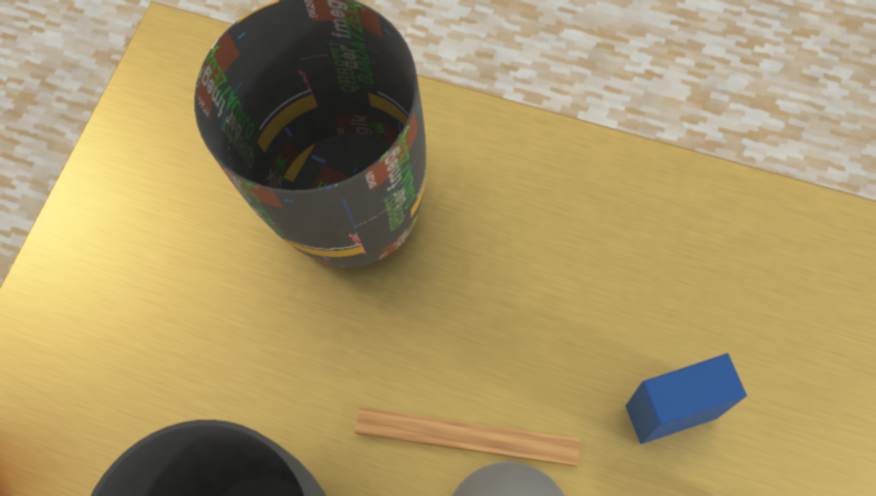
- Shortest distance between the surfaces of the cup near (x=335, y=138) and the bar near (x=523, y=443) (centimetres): 7.2
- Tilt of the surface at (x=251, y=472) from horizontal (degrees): 77
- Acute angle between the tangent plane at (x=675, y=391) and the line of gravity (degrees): 90
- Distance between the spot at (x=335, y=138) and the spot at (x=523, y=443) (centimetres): 19.0
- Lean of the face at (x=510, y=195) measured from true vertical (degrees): 90
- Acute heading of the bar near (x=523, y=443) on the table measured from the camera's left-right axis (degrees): 9
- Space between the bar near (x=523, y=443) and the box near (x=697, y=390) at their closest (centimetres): 2.6
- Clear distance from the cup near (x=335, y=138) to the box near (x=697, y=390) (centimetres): 13.1
